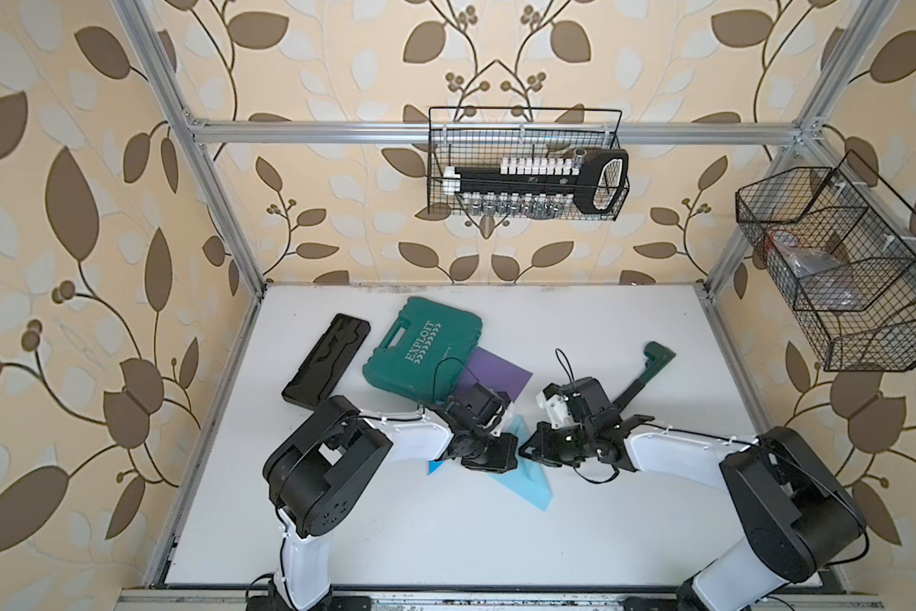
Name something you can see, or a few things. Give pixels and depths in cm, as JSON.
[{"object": "green plastic tool case", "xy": [425, 354], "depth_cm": 103.0}, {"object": "black foam tool tray", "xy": [318, 377], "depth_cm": 103.7}]
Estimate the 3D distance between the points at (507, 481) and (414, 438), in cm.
35.6
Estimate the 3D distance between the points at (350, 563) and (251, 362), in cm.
50.6
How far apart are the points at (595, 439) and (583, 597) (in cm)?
27.1
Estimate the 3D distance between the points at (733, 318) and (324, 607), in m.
1.126
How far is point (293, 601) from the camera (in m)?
0.619
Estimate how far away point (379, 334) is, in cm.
113.8
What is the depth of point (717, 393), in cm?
101.8
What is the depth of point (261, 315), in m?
1.194
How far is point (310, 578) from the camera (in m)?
0.596
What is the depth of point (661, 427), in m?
0.627
